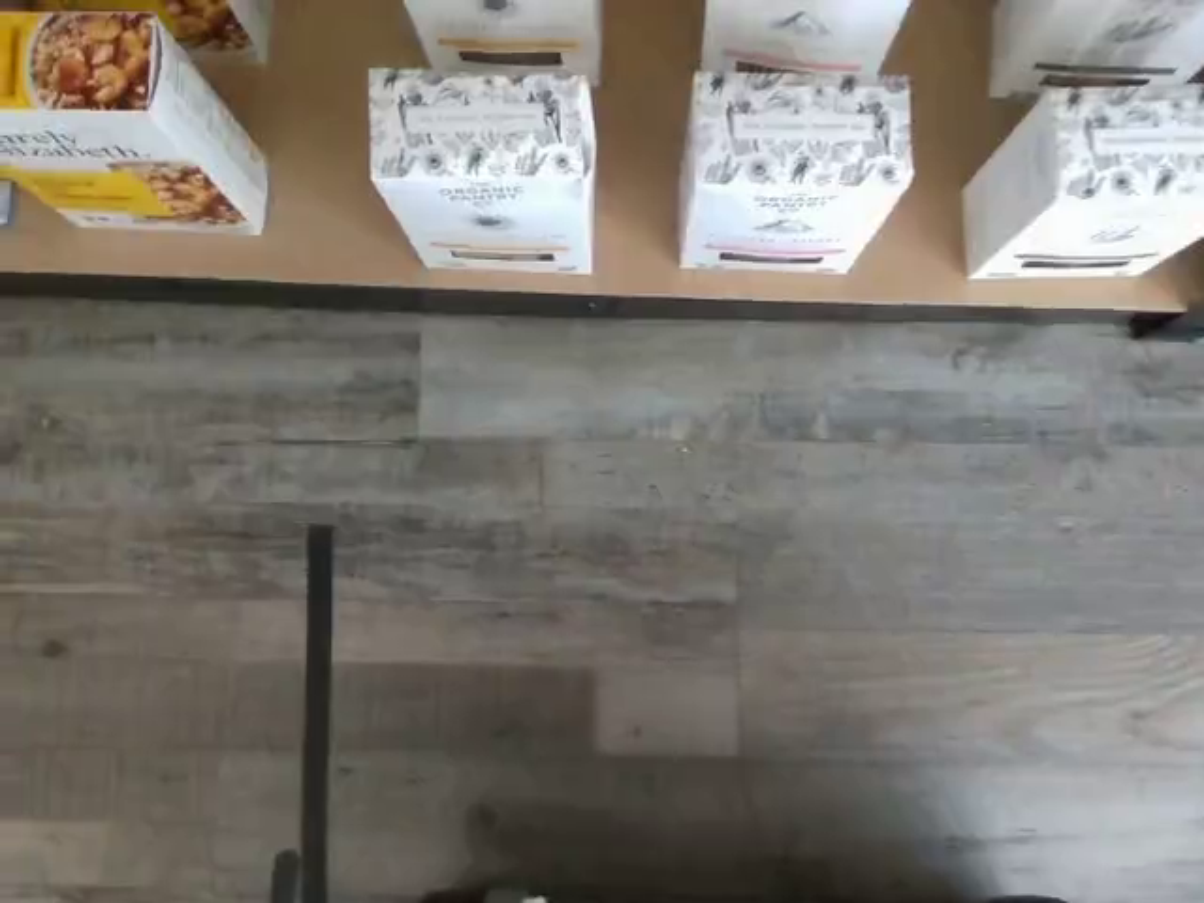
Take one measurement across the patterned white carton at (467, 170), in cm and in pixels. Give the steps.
Physical span ≈ 12.3 cm
Endpoints: (370, 168), (592, 174)
Span in pixels = √((592 − 370)² + (174 − 168)²) = 222 px
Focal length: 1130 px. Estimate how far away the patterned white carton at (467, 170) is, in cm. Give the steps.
Depth = focal length × physical span / span in pixels = 1130 × 12.3 / 222 = 62.6 cm
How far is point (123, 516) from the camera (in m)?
0.867
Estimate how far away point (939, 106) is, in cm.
82.5
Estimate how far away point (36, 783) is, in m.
0.846
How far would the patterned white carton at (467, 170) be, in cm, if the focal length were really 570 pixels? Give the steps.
Depth = focal length × physical span / span in pixels = 570 × 12.3 / 222 = 31.6 cm
